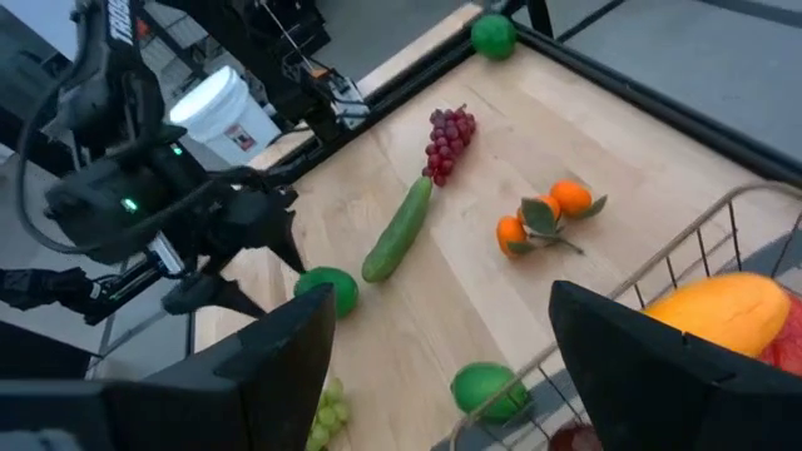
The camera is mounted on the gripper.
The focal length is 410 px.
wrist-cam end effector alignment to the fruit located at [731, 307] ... 7.5 inches right, then 3.0 inches down.
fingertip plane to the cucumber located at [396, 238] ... 15.3 inches.
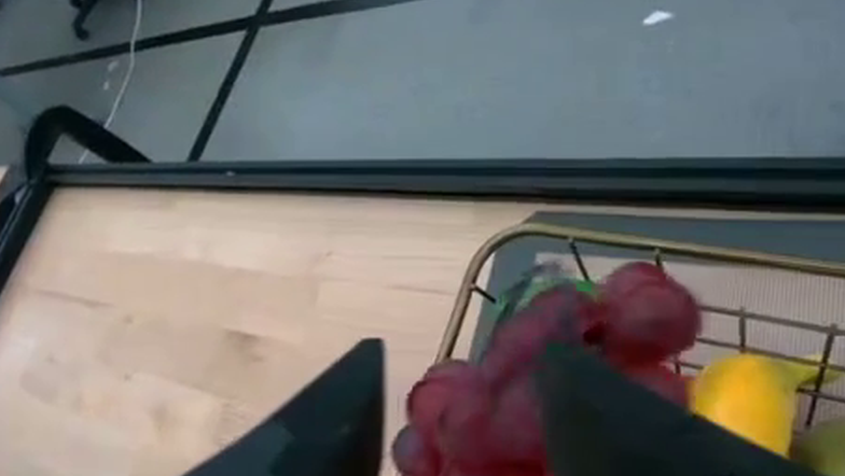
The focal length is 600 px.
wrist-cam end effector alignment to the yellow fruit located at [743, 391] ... 4.0 inches right, then 2.1 inches down.
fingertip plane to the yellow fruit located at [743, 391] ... 2.8 inches.
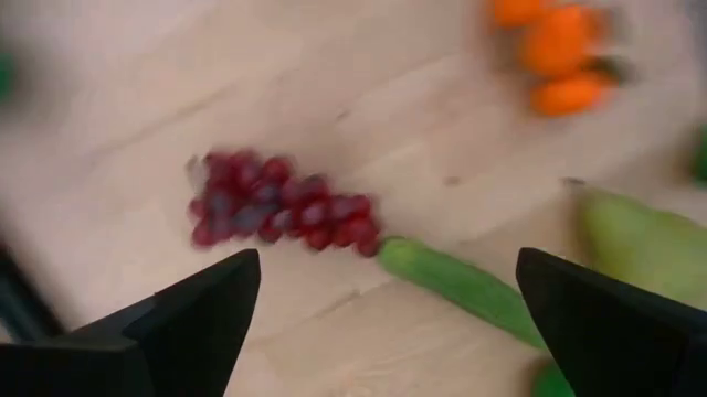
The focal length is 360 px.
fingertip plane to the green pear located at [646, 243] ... 5.1 inches.
